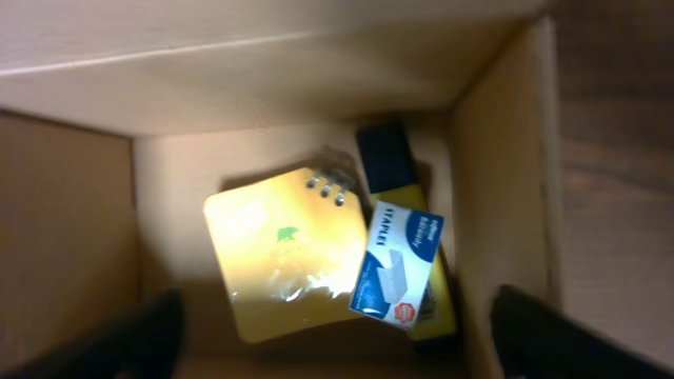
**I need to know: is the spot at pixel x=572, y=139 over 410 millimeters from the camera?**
No.

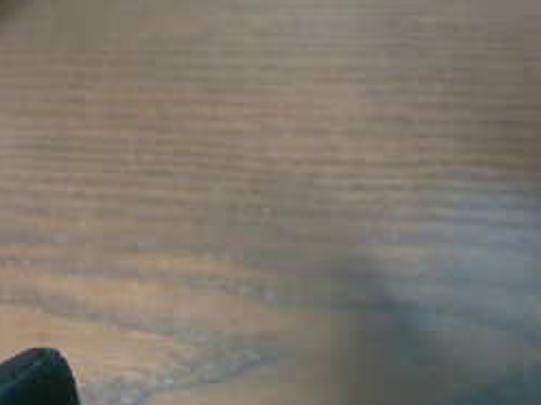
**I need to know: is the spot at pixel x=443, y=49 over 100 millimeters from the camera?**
Yes.

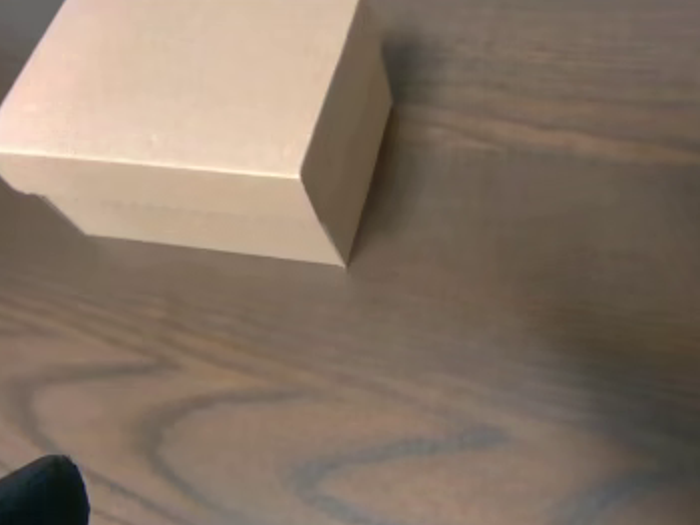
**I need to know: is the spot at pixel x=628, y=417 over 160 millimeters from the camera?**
Yes.

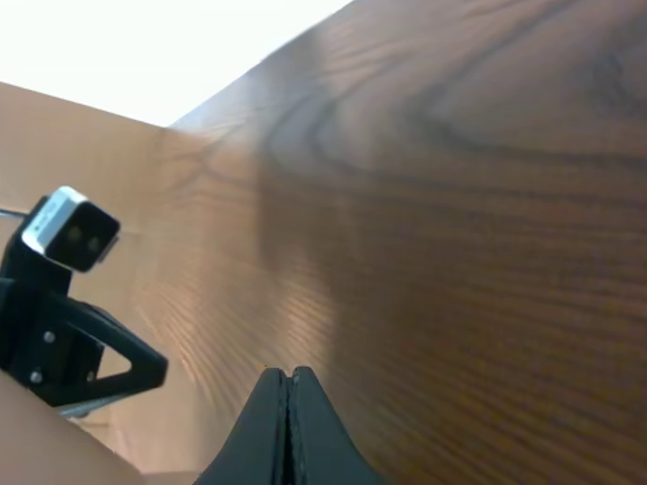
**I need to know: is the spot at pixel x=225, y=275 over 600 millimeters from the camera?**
No.

